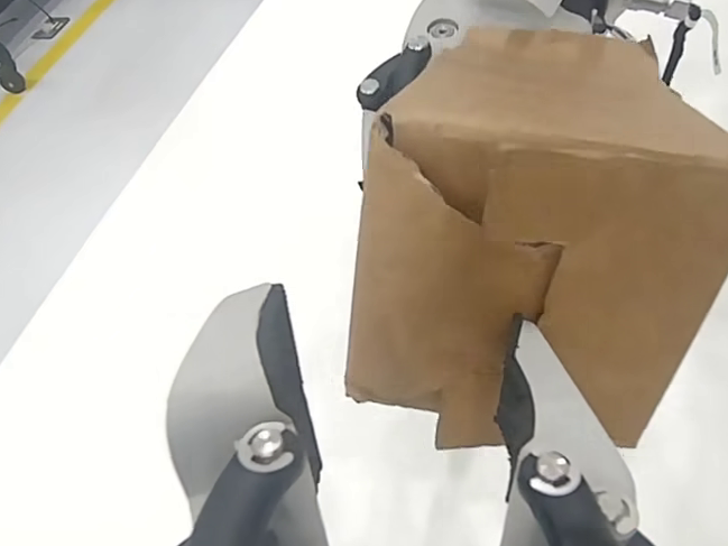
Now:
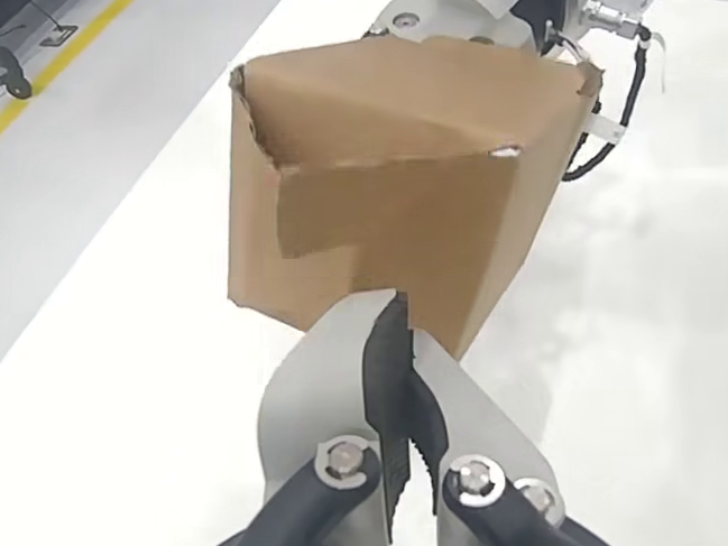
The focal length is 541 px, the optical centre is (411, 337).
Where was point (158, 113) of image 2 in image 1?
[155, 104]
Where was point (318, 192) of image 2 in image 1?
moved
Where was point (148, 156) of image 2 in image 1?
[146, 148]
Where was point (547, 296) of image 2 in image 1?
hidden
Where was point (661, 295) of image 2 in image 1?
hidden
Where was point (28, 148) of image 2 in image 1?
[24, 143]
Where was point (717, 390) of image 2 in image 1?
out of view
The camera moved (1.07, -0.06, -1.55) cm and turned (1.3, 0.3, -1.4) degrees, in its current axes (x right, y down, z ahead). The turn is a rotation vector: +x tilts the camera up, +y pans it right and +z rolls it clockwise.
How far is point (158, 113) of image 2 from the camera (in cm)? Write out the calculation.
Match in image 1: (155, 104)
Lens distortion: small
Corrected for the turn = (155, 104) rotated by (-1.3, -0.3, 1.4) degrees = (160, 112)
Disparity in x = 160 - 158 = 2 px, too small to triangulate
Depth ≈ 158.0 cm
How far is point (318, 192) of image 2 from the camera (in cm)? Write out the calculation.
Match in image 1: it moved, so can't triangulate
Depth ≈ 13.8 cm
